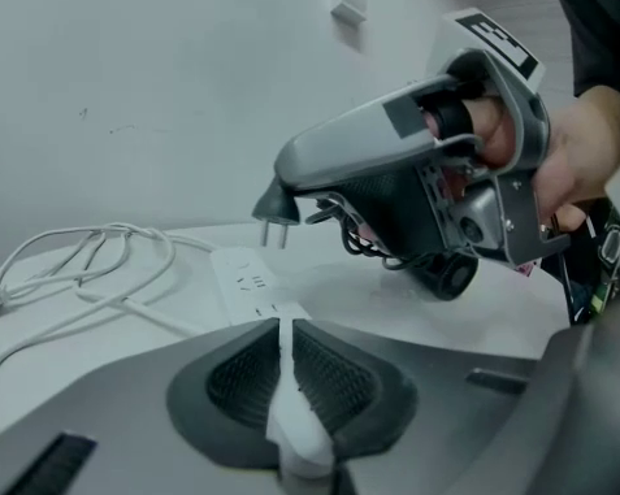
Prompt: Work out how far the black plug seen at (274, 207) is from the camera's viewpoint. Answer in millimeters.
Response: Approx. 103 millimeters.

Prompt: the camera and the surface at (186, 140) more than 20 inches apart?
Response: Nope.

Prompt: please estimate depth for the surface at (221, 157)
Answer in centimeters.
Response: Approx. 32.0 centimeters.

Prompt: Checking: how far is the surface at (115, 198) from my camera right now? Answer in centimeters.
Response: Approx. 23.7 centimeters.

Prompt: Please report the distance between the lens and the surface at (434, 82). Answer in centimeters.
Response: Approx. 6.6 centimeters.

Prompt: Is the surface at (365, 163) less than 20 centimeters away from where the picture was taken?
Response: Yep.

